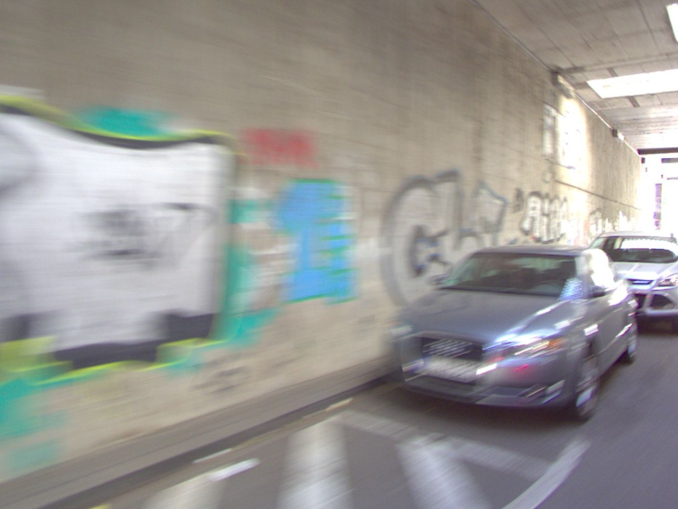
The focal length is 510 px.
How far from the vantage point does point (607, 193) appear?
16.9m

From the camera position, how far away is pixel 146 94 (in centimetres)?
353

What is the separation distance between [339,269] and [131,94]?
109 inches

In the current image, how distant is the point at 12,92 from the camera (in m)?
2.81

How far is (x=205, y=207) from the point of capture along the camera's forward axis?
399 centimetres

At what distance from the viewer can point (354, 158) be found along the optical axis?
5.62m

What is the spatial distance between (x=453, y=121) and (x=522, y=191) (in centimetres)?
318

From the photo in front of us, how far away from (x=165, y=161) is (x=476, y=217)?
586 cm

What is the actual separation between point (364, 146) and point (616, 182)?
15.6 metres

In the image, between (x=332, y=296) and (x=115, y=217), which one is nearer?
(x=115, y=217)

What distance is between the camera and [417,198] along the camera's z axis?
6.79 metres

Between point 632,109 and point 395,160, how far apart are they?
44.4ft

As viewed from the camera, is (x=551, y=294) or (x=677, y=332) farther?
(x=677, y=332)

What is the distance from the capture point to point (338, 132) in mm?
5382

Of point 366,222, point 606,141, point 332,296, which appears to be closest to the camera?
point 332,296

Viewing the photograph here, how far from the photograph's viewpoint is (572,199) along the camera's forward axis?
13.2m

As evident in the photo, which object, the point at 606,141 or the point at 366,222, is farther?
the point at 606,141

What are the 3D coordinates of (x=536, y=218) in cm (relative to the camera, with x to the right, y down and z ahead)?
(407, -72, 1093)

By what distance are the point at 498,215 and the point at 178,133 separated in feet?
22.0

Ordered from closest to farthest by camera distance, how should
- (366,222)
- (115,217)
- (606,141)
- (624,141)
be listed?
(115,217) < (366,222) < (606,141) < (624,141)

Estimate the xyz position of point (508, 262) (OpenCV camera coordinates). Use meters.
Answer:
(1.96, 0.09, 6.17)

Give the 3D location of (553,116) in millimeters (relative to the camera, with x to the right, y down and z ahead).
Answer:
(4716, -2933, 11591)

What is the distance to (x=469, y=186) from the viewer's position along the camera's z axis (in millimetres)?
8092
